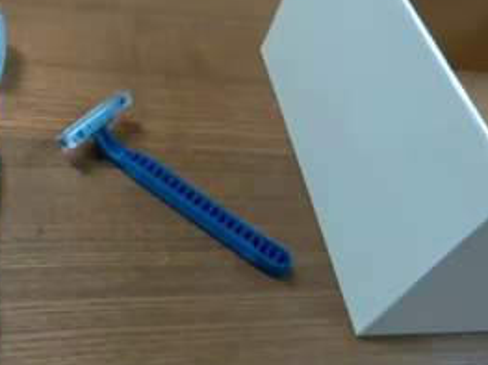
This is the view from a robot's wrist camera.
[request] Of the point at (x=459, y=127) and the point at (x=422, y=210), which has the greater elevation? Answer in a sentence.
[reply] It's the point at (x=459, y=127).
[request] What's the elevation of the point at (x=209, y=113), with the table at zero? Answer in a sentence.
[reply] Its height is 0.000m.
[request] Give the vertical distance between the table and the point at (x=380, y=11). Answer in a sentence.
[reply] It's 0.091m up.
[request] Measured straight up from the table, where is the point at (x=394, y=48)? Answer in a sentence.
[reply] It's 0.089m up.
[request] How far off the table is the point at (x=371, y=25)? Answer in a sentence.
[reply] Its height is 0.084m.
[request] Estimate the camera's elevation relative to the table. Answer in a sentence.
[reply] It's 0.213m up.
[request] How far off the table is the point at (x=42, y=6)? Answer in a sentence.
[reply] Its height is 0.000m.
